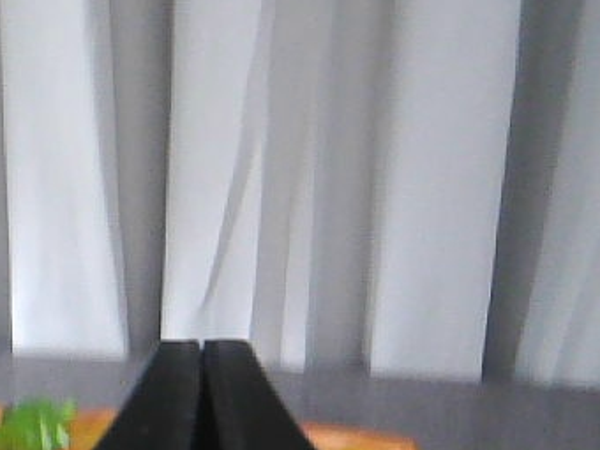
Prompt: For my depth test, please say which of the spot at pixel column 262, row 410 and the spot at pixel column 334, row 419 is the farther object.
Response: the spot at pixel column 334, row 419

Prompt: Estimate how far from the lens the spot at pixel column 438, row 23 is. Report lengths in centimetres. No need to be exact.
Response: 66 cm

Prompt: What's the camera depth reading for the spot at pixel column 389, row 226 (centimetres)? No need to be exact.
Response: 72 cm

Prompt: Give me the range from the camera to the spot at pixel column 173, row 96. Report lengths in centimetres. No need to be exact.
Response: 67 cm

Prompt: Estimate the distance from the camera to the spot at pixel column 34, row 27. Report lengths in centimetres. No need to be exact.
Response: 64 cm

